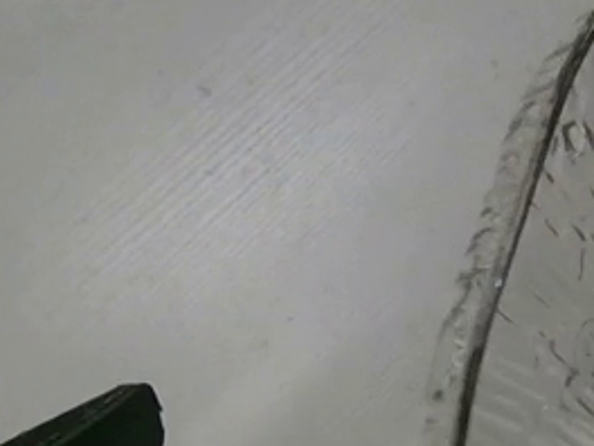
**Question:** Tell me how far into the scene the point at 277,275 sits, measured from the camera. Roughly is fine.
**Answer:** around 405 mm

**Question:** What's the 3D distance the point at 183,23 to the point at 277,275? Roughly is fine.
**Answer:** around 122 mm

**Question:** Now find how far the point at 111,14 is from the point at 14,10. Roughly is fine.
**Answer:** around 39 mm

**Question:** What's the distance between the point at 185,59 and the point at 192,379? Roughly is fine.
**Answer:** around 144 mm

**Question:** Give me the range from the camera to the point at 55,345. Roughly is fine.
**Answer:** around 383 mm

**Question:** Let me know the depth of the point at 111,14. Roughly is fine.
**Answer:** around 416 mm

